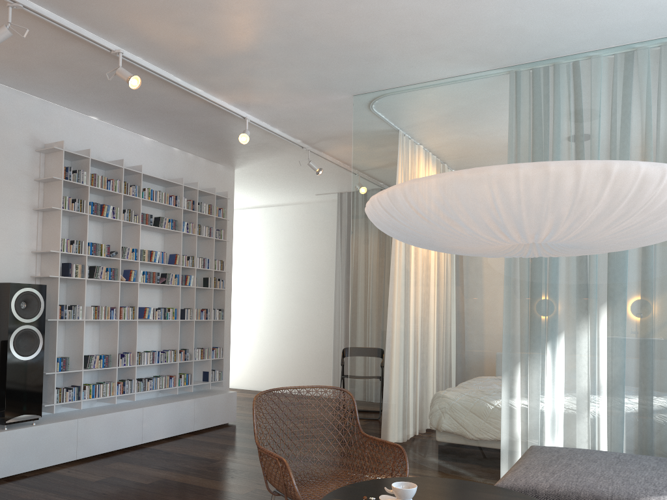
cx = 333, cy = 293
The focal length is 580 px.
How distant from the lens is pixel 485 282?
3.77 metres

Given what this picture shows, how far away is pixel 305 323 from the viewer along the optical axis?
825 cm

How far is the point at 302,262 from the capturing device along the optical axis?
833 cm

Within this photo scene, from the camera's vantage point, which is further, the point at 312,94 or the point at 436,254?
the point at 312,94

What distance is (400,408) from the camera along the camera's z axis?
401cm

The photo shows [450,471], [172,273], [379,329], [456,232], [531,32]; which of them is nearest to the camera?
[456,232]

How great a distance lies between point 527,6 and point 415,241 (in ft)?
5.02

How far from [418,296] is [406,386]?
24.8 inches

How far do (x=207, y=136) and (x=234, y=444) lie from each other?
2820 millimetres

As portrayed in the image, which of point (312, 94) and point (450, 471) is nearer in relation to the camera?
point (450, 471)

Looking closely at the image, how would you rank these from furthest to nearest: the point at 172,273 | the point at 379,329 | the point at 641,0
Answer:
the point at 172,273, the point at 379,329, the point at 641,0

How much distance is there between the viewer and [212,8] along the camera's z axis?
3.10 meters

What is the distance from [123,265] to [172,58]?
2076 mm

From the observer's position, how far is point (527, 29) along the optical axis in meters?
3.27

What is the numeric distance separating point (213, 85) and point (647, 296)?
10.5 ft

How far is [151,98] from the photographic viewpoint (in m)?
4.43

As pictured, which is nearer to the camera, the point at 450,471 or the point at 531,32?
the point at 531,32

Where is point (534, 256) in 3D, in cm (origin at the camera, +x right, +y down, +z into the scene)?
(96, -18, 275)

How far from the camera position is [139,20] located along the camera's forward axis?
325 centimetres

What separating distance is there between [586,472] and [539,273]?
1353 mm

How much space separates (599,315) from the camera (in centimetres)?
343

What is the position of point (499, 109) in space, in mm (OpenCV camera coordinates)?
(1089, -1206, 3770)

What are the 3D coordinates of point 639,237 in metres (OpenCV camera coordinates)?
(1.17, -0.21, 2.20)
